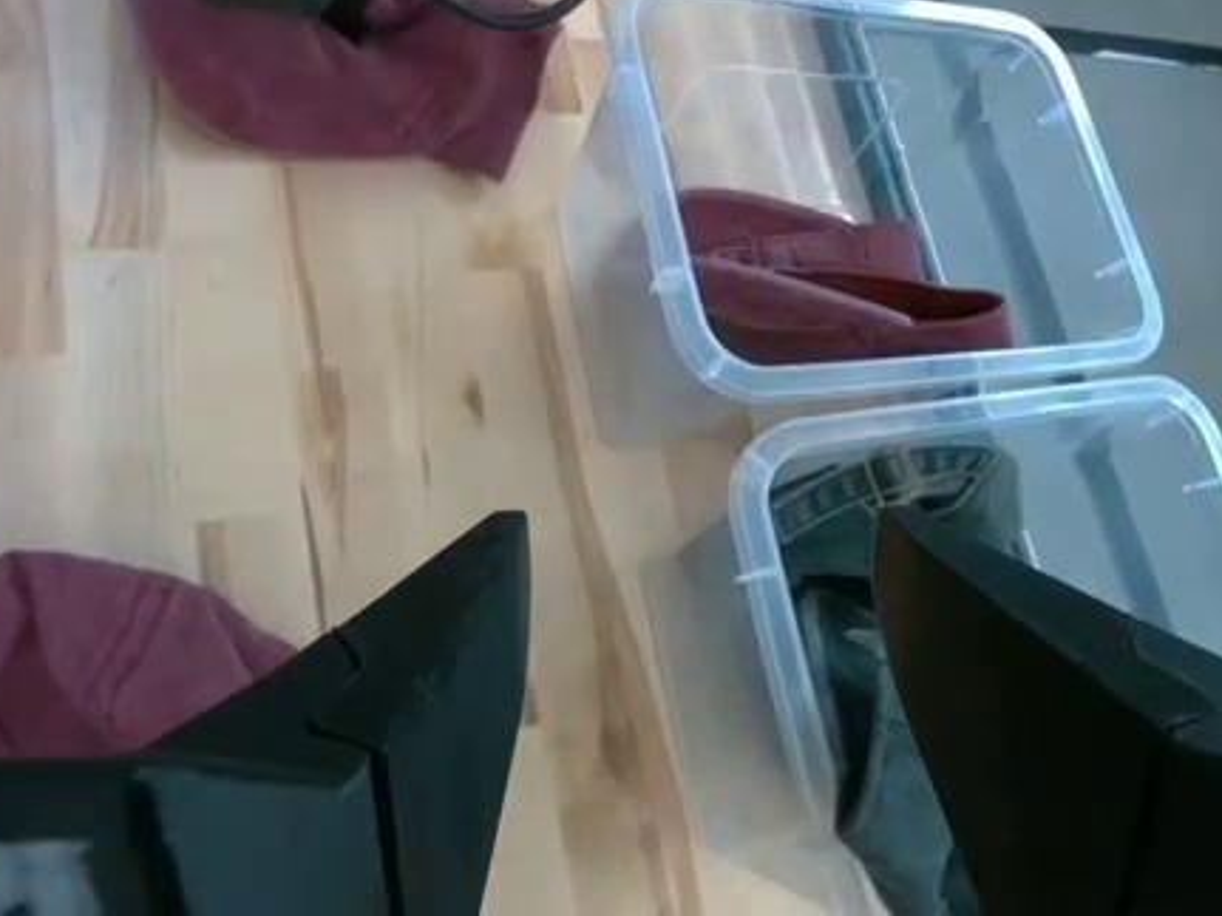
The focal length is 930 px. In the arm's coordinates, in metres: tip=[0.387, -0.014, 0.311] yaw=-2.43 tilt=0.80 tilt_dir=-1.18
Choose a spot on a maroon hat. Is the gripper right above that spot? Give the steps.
Maroon hat: at (421, 92)
Where the gripper would land: (420, 714)
Offset right in the picture: about -0.031 m
Offset up in the picture: about 0.298 m
Picture right, in the arm's axes = (cos(yaw), sin(yaw)) = (cos(-2.43), sin(-2.43)) = (-0.757, -0.653)
Picture up, in the arm's axes = (-sin(yaw), cos(yaw)) = (0.653, -0.757)
Move = offset right * picture right + offset up * picture up = -0.031 * (-0.757, -0.653) + 0.298 * (0.653, -0.757) = (0.218, -0.205) m
Goal = tip + move = (0.387, -0.014) + (0.218, -0.205) = (0.605, -0.219) m
Distance to move = sqrt(0.218^2 + (-0.205)^2) = 0.299 m
Lined up (within 0.02 m)? 0.299 >= 0.02, so no
